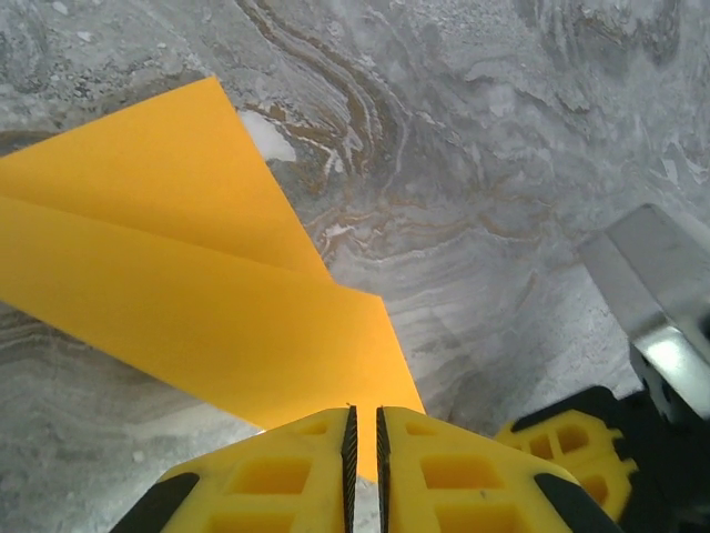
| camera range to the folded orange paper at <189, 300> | 4.1 inches |
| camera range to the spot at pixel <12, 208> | 3.3 inches |
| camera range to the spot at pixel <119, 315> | 3.7 inches |
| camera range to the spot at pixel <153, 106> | 4.3 inches |
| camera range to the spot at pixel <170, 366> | 4.1 inches |
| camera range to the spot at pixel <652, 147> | 13.0 inches |
